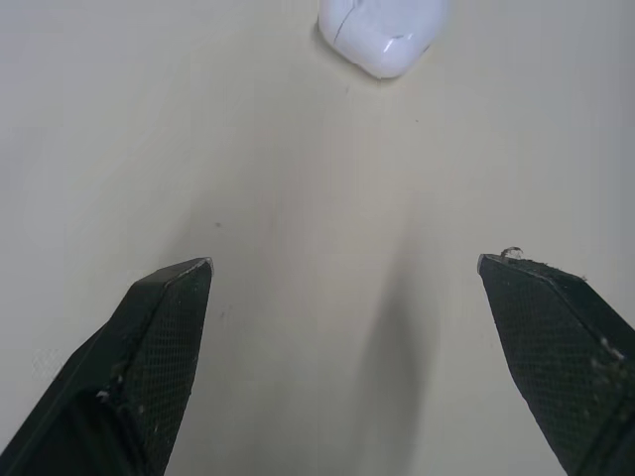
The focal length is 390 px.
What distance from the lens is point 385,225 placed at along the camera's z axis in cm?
14.7

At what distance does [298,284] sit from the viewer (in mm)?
130

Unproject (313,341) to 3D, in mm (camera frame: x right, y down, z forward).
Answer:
(-2, 32, 123)

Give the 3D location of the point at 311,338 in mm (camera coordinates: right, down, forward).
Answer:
(-2, 31, 123)

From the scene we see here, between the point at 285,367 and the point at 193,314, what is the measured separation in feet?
0.137

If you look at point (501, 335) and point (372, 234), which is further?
point (372, 234)

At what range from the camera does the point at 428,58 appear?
0.180m

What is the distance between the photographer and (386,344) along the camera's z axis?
0.128 metres

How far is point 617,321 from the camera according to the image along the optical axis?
0.205 ft

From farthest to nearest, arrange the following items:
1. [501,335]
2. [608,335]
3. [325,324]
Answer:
[325,324] → [501,335] → [608,335]

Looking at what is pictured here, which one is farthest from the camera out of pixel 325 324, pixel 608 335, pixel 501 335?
pixel 325 324

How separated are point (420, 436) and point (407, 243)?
0.209ft

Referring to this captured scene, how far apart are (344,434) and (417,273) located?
0.192 ft

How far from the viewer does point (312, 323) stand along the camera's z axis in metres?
0.125

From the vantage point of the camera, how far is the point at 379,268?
0.456 feet

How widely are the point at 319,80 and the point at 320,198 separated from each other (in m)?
0.057

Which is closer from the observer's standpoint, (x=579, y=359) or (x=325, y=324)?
(x=579, y=359)

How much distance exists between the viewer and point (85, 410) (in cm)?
5.6

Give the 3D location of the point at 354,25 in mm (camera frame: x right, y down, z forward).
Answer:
(16, -91, 164)

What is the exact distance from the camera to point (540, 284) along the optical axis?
0.074m

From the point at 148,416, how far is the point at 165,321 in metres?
0.016

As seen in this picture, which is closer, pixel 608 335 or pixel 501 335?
pixel 608 335
